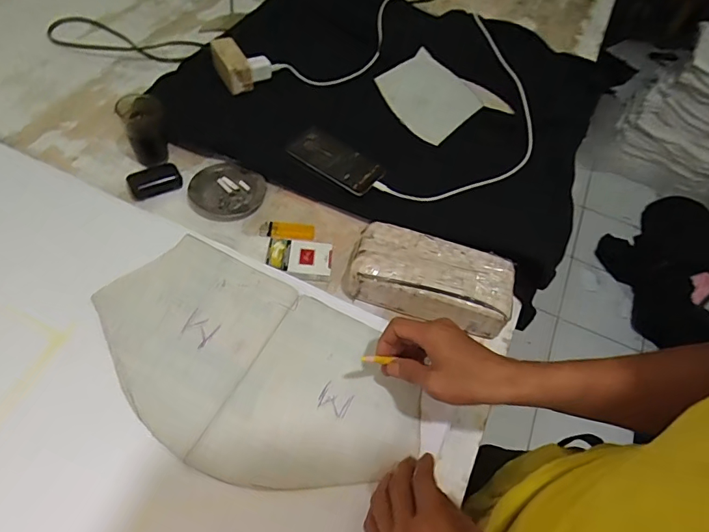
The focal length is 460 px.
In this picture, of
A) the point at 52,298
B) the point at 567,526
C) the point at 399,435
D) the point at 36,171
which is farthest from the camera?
the point at 36,171

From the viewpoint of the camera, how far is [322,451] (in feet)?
1.62

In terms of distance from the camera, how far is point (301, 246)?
662mm

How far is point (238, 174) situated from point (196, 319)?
0.27m

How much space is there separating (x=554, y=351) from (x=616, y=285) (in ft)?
1.19

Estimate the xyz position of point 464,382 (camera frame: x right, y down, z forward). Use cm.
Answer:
(10.5, 11.1, 43.9)

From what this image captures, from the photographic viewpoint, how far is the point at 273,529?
46.3 centimetres

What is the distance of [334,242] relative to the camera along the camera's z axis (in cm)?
69.1

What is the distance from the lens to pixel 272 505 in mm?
469

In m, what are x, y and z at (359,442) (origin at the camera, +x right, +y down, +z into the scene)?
(0.005, 0.193, 0.502)

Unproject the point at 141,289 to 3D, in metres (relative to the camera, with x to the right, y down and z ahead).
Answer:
(-0.269, 0.029, 0.580)

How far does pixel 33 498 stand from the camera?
0.45 metres

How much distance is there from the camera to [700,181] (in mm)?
1974

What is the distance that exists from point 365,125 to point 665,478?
0.71 metres

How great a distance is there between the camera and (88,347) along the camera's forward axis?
0.54 m

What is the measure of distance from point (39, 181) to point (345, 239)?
439 mm

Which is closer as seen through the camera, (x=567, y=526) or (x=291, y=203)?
(x=567, y=526)

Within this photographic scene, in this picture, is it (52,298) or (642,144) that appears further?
(642,144)

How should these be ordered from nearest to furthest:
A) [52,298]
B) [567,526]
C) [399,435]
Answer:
[567,526], [399,435], [52,298]

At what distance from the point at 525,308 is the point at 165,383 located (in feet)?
1.64

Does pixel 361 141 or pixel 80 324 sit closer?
pixel 80 324

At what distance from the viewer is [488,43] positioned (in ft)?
2.87

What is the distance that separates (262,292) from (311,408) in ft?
0.53
